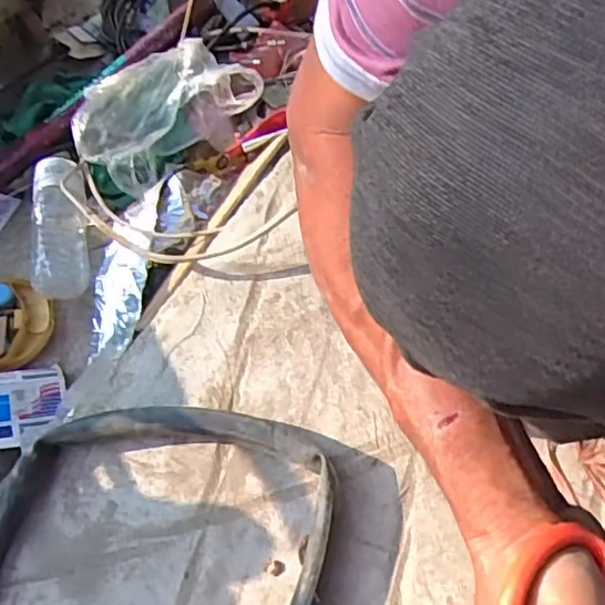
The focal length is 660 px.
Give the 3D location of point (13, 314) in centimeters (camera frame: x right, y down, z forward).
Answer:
(-35.6, 1.4, 79.7)

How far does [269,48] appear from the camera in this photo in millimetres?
917

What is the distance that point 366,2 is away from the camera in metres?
0.29

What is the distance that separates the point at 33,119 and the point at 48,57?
8.43 inches

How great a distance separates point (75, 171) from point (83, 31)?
341 millimetres

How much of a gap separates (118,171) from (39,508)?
16.87 inches

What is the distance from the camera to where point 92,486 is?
1.905 ft

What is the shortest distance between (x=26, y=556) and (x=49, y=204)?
44.1cm

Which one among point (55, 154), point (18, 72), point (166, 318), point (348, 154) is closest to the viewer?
point (348, 154)

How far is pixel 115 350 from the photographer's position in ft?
2.45

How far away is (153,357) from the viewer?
0.62 metres

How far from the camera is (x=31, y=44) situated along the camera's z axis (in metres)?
1.03

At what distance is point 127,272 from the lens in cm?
78.3

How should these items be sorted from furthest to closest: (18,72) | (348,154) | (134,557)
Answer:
1. (18,72)
2. (134,557)
3. (348,154)

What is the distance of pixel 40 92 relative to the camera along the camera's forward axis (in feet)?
3.01

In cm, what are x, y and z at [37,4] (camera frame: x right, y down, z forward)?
(-41.5, -46.5, 100.5)

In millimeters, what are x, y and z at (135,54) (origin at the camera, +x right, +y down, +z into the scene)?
(-237, -351, 918)

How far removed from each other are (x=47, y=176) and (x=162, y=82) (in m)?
0.20

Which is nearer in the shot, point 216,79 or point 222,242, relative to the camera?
point 222,242

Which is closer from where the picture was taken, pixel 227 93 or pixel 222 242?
pixel 222 242

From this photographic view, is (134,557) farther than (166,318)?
No

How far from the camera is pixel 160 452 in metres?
0.57

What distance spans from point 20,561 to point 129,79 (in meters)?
0.60
